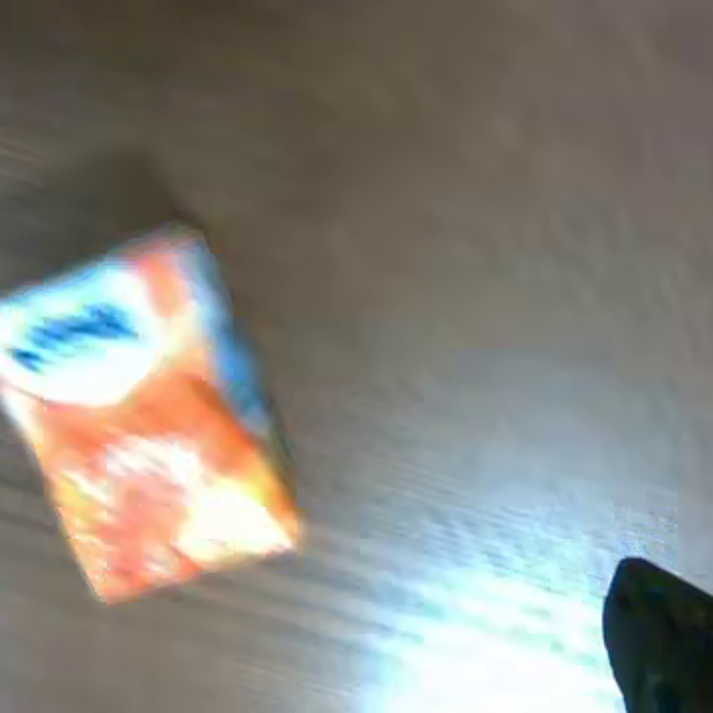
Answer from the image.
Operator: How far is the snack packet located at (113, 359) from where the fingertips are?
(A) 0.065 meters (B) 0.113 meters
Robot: (A)
